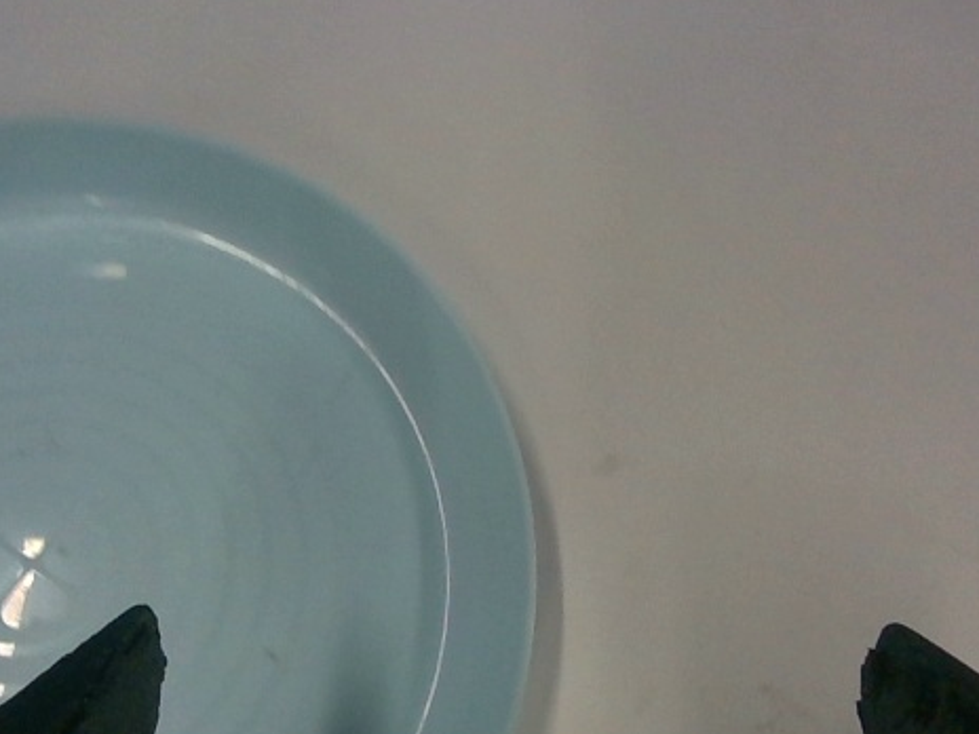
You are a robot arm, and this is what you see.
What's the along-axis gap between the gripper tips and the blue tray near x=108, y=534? 0.055 meters
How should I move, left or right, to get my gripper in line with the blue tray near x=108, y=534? Left
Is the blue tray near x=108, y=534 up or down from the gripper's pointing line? Down
